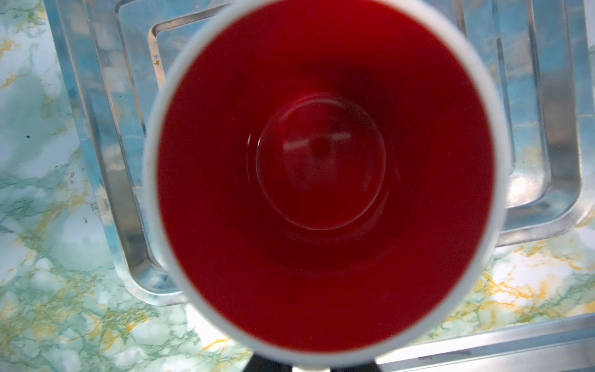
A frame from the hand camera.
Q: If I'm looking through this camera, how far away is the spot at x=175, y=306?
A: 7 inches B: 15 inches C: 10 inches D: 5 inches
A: A
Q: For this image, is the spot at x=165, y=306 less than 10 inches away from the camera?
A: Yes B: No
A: A
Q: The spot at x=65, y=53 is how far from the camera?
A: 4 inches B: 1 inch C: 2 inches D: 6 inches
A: D
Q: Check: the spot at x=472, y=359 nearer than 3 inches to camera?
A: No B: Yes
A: A
